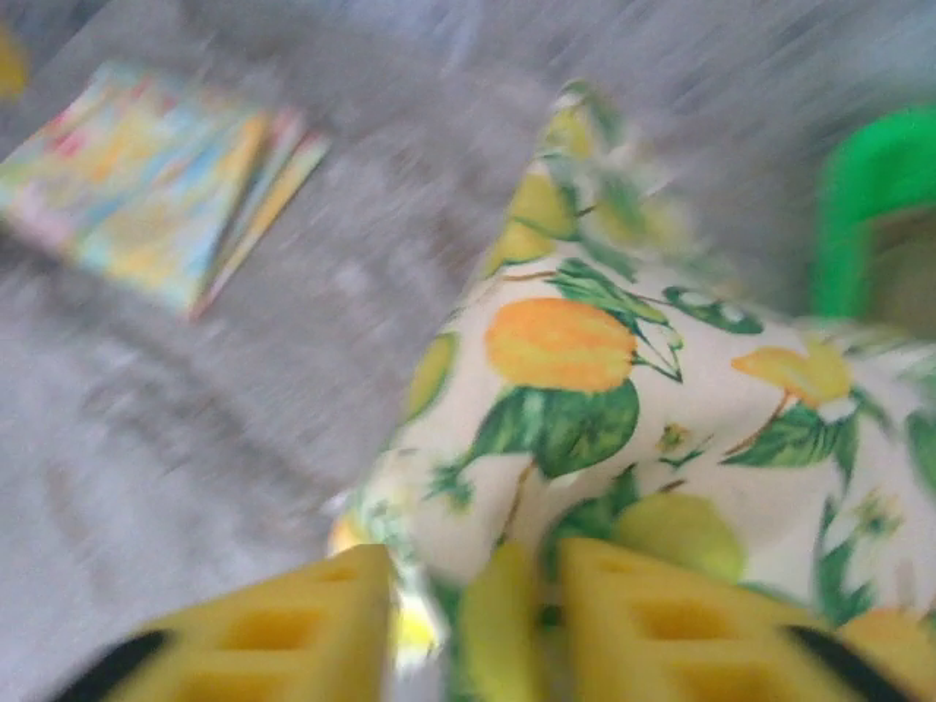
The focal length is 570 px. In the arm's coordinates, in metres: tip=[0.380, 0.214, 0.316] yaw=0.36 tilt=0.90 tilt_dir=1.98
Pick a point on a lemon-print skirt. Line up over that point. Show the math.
Lemon-print skirt: at (593, 430)
Where the gripper would land: (507, 615)
Error right in the picture ~ 0.021 m
Error up in the picture ~ 0.021 m
Picture right, in the arm's axes = (cos(yaw), sin(yaw)) = (cos(0.36), sin(0.36)) = (0.936, 0.352)
Picture up, in the arm's axes = (-sin(yaw), cos(yaw)) = (-0.352, 0.936)
Move = error right * picture right + error up * picture up = 0.021 * (0.936, 0.352) + 0.021 * (-0.352, 0.936) = (0.012, 0.027) m
New position = tip + move = (0.380, 0.214) + (0.012, 0.027) = (0.392, 0.241) m
Length of the move = sqrt(0.012**2 + 0.027**2) = 0.030 m
Lined up before moving (within 0.02 m)? 0.030 >= 0.02, so no
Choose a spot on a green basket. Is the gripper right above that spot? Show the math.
Green basket: at (882, 171)
Where the gripper would land: (507, 615)
Error right in the picture ~ 0.262 m
Error up in the picture ~ 0.258 m
Picture right, in the arm's axes = (cos(yaw), sin(yaw)) = (cos(0.36), sin(0.36)) = (0.936, 0.352)
Picture up, in the arm's axes = (-sin(yaw), cos(yaw)) = (-0.352, 0.936)
Move = error right * picture right + error up * picture up = 0.262 * (0.936, 0.352) + 0.258 * (-0.352, 0.936) = (0.154, 0.334) m
New position = tip + move = (0.380, 0.214) + (0.154, 0.334) = (0.534, 0.548) m
Length of the move = sqrt(0.154**2 + 0.334**2) = 0.368 m
Lined up (within 0.02 m)? 0.368 >= 0.02, so no
